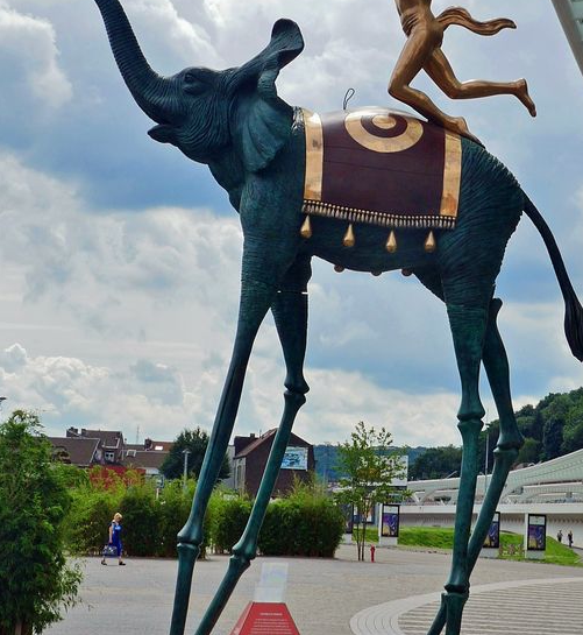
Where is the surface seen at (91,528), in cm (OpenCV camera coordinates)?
(-559, 590, 3297)

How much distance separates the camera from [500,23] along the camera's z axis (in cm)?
728

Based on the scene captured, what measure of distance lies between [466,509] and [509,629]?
11913mm

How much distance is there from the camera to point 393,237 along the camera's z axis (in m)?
6.69

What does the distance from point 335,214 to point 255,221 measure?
457mm

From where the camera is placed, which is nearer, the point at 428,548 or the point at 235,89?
the point at 235,89

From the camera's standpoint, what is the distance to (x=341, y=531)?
37789mm

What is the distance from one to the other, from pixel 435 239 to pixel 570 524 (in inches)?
2505

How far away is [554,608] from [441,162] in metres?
17.1

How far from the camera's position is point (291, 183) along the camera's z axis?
656cm

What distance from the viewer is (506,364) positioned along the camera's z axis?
7126 millimetres

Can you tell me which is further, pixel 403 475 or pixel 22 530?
pixel 403 475

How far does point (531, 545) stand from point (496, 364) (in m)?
40.2

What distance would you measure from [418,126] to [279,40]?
968mm

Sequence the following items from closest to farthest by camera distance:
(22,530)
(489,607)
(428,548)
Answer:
(22,530) → (489,607) → (428,548)

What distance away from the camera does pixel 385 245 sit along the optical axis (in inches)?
264

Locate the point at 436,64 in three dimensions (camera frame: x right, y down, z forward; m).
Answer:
(0.89, -1.55, 7.07)

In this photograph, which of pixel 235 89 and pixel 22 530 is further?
pixel 22 530

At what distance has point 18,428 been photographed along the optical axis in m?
13.0

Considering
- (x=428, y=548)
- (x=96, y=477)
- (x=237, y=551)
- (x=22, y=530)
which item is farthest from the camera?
(x=428, y=548)

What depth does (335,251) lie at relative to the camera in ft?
22.0

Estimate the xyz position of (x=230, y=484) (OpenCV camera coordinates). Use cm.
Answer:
(-396, 1099, 7713)

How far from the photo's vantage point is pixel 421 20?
22.8 feet
